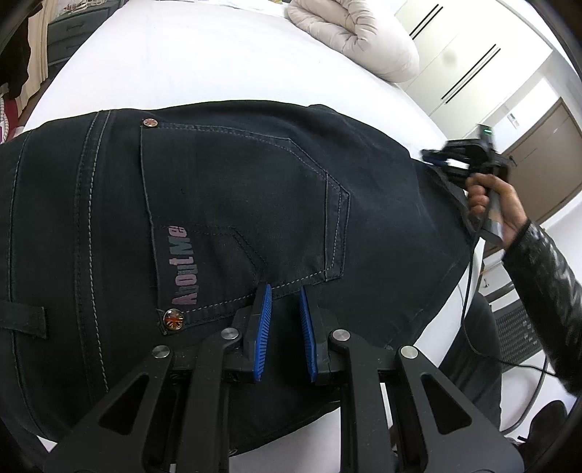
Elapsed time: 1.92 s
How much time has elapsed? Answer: 1.92 s
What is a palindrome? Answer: A palindrome is a word or phrase that reads the same forwards and backwards.
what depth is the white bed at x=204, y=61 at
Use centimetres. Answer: 26.4
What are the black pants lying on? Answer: They are spread out on a white bed or similar white surface.
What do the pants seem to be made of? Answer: Black denim-like fabric
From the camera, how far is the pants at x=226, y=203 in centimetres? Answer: 13.2
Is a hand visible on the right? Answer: Yes, it is.
